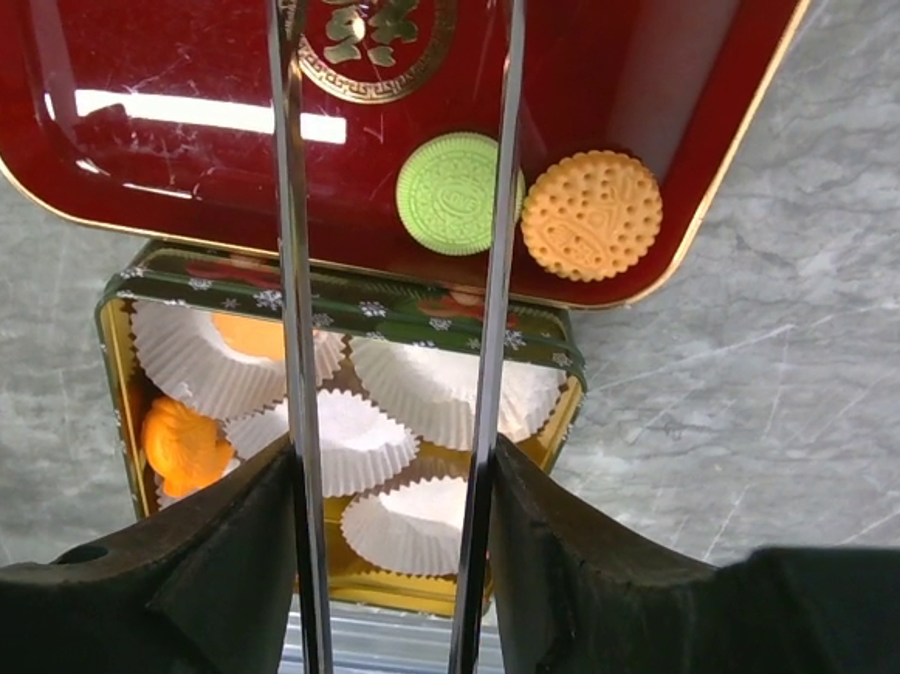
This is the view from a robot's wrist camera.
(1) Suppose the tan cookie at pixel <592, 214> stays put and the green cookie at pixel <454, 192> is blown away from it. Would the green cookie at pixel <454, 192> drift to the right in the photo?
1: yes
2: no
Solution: 2
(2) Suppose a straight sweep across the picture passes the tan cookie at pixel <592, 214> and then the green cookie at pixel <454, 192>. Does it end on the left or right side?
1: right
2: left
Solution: 2
